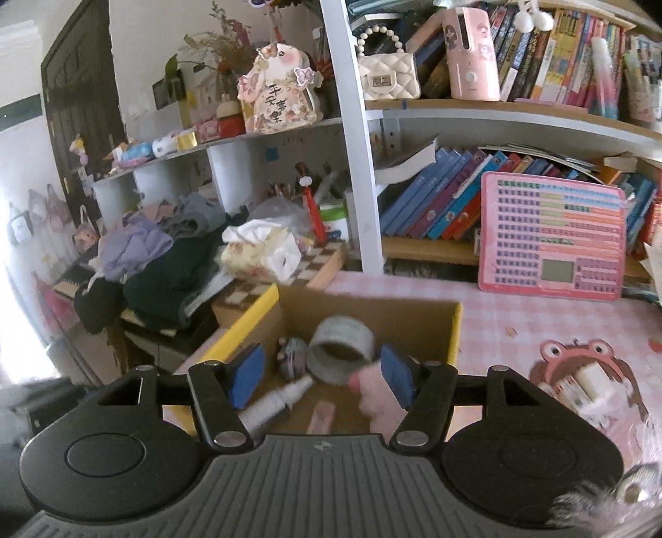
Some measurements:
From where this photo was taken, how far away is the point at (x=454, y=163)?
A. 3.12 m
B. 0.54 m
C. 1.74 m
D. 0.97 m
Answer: B.
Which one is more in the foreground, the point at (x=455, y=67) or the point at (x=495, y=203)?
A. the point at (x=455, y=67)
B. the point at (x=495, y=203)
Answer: A.
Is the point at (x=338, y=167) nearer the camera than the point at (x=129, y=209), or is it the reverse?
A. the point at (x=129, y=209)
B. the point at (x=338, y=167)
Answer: B.
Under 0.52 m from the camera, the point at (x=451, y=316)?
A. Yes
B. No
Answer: A.
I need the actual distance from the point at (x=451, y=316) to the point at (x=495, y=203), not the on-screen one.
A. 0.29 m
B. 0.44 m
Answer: A.
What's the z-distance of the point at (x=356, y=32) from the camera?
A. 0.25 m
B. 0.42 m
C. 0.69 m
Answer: B.
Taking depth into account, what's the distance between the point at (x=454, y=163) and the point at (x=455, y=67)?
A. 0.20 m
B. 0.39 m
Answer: A.
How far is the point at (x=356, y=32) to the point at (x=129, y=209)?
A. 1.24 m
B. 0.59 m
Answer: A.
